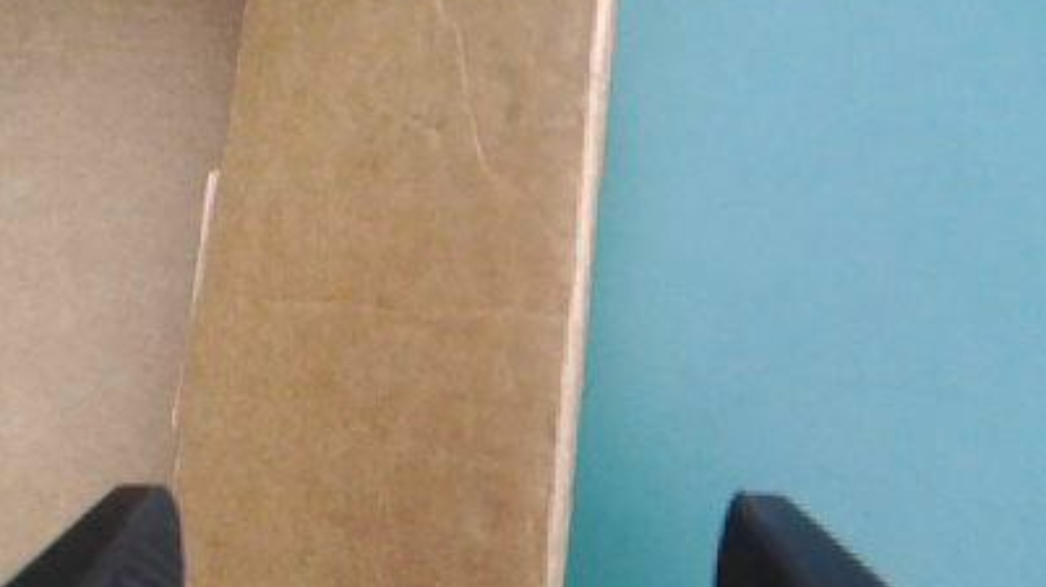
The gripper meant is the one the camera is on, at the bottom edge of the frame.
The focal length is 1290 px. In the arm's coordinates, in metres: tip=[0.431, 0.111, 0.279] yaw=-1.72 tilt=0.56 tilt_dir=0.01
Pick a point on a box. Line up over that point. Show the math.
Box: at (89, 126)
Where the gripper would land: (487, 547)
Error right in the picture ~ -0.110 m
Error up in the picture ~ 0.099 m
Picture right, in the arm's axes = (cos(yaw), sin(yaw)) = (cos(-1.72), sin(-1.72)) = (-0.149, -0.989)
Picture up, in the arm's axes = (-sin(yaw), cos(yaw)) = (0.989, -0.149)
Move = error right * picture right + error up * picture up = -0.110 * (-0.149, -0.989) + 0.099 * (0.989, -0.149) = (0.114, 0.094) m
Goal = tip + move = (0.431, 0.111) + (0.114, 0.094) = (0.545, 0.205) m
Length of the move = sqrt(0.114**2 + 0.094**2) = 0.148 m
Lined up to begin with (within 0.02 m)? 0.148 >= 0.02, so no
